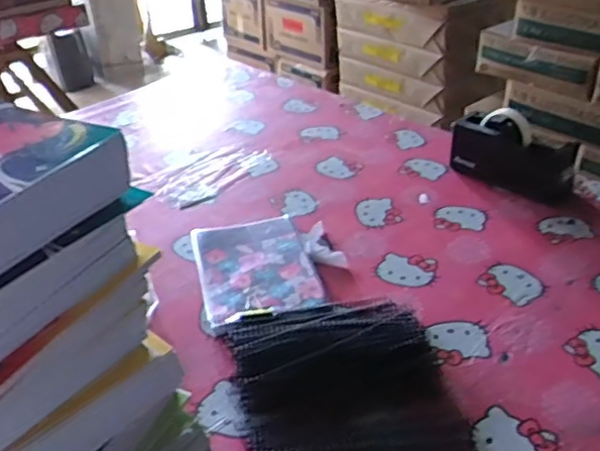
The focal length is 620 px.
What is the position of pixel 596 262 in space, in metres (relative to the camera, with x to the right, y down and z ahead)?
(0.414, 0.052, 0.860)

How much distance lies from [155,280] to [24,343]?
421 mm

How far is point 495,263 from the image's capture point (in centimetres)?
88.2

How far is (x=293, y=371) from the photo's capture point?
2.307 feet

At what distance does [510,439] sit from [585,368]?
0.146 metres

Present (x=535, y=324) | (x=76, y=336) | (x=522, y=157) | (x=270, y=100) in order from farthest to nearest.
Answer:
1. (x=270, y=100)
2. (x=522, y=157)
3. (x=535, y=324)
4. (x=76, y=336)

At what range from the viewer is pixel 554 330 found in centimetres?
76.9

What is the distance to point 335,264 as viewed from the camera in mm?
889

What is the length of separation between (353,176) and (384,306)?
37.6 cm

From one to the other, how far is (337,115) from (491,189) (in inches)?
16.25

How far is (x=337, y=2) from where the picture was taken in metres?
2.551

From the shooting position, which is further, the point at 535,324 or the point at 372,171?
the point at 372,171

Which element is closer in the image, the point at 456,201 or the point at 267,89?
the point at 456,201

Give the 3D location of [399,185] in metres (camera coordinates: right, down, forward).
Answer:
(0.174, -0.070, 1.075)

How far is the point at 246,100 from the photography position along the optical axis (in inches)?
56.35

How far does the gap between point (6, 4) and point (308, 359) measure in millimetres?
1754

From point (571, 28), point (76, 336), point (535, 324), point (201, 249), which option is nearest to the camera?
point (76, 336)

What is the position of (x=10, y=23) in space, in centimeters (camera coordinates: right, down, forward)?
(-91.5, -63.9, 197.3)

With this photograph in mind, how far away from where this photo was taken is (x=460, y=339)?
0.769 m

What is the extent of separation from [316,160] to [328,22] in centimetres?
170.2

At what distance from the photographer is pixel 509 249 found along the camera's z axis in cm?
89.8

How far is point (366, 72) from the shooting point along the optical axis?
8.697ft

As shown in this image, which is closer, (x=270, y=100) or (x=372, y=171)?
(x=372, y=171)
